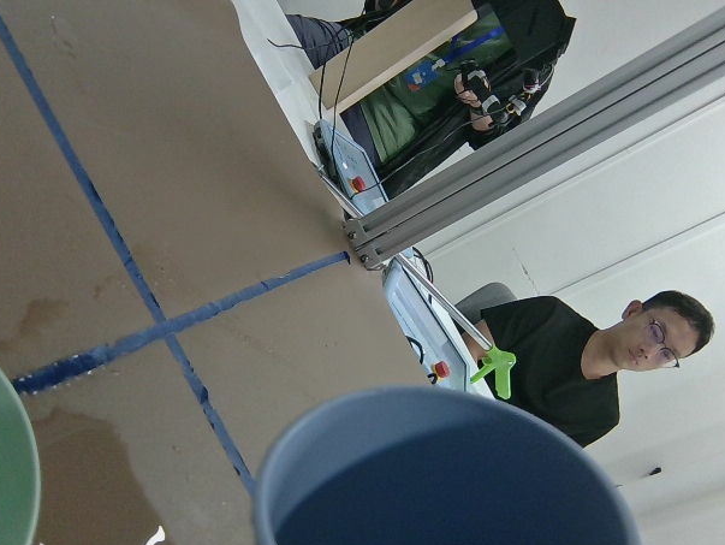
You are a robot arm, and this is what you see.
**Pixel (24, 477) is it farther from camera than pixel (429, 353)?**
no

**Pixel (156, 489) is it farther from camera than pixel (456, 67)?**
no

**Pixel (350, 83) is it farther from camera than pixel (660, 206)?**
no

**Straight-line distance, pixel (24, 477) to pixel (467, 21)? Roughly is fine. Answer in a sentence.**
Between pixel (24, 477) and pixel (467, 21), the distance is 1.3 m.

**How far apart, point to point, are pixel (429, 353) and pixel (456, 67)? Roughly is fine. Answer in a sentence.**
Pixel (429, 353) and pixel (456, 67) are 0.9 m apart.

**In this picture, how far from the camera is pixel (467, 21)? Roughly is fine. Answer in a sentence.**
Pixel (467, 21) lies at roughly 1.2 m from the camera.

**Any idea how far pixel (350, 83) is from pixel (156, 489)? Roughly is fine. Answer in a sentence.**
The straight-line distance between pixel (350, 83) and pixel (156, 489) is 1.2 m.

